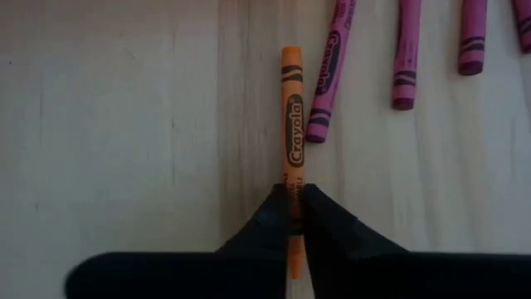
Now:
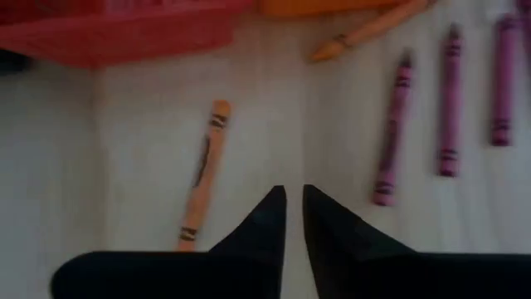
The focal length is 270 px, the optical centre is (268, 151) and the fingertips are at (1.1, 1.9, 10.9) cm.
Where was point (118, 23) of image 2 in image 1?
out of view
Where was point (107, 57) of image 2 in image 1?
out of view
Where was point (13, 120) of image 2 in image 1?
out of view
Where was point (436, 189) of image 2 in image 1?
[387, 126]
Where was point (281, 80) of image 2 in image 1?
out of view
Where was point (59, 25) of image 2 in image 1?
out of view
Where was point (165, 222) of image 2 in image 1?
out of view
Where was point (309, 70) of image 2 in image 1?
out of view
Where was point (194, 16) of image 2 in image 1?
out of view
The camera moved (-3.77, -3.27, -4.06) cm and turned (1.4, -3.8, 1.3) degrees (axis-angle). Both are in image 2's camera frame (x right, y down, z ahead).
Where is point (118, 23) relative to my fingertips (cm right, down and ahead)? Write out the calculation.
In image 1: out of view, so can't triangulate
Depth by eye ≈ 10.0 cm
Right of the camera ≈ -5.7 cm
Down from the camera ≈ -4.8 cm
From the fingertips = (right, down, depth) − fingertips = (-5.7, -4.8, 10.0) − (1.1, 1.9, 10.9) = (-6.8, -6.7, -0.9) cm
Between the fingers? no
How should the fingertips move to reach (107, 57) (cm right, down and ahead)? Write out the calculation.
In image 1: out of view, so can't triangulate
Depth by eye ≈ 13.4 cm
Right of the camera = (x − centre x) × depth ÷ focal length = (107 − 268) × 13.4 ÷ 270 = -8.0 cm
Down from the camera = (y − centre y) × depth ÷ focal length = (57 − 151) × 13.4 ÷ 270 = -4.7 cm
From the fingertips = (right, down, depth) − fingertips = (-8.0, -4.7, 13.4) − (1.1, 1.9, 10.9) = (-9.1, -6.6, 2.5) cm
Between the fingers? no
